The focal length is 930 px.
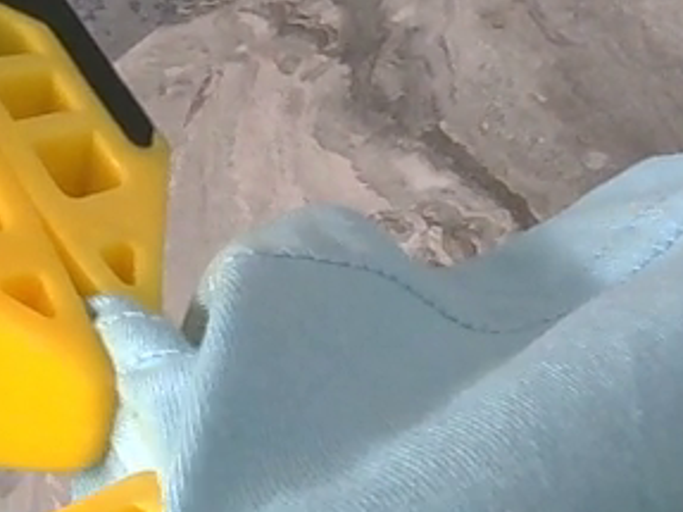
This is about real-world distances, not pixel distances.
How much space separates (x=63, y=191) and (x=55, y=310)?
2.5cm

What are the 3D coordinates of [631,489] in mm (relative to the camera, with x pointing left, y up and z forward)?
(-23, -19, 83)

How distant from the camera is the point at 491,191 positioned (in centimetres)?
44.8

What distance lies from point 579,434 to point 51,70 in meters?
0.08

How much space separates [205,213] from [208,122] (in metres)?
0.08

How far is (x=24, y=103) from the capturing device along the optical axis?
12.0 centimetres

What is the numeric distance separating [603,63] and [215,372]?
421 millimetres

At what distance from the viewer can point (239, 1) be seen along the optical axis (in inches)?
25.57

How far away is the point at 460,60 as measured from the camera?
0.51 m

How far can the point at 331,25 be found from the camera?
1.918ft

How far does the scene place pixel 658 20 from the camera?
47.4cm

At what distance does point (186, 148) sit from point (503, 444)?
50.7 cm

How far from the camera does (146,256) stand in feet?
0.37

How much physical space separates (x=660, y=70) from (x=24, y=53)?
1.256 ft

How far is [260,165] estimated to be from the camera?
1.730ft

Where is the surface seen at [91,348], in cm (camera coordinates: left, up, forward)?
(2.7, -1.0, 9.9)

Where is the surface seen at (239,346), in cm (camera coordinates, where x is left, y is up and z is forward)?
(1.0, -0.9, 9.1)

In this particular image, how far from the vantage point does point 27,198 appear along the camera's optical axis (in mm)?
107
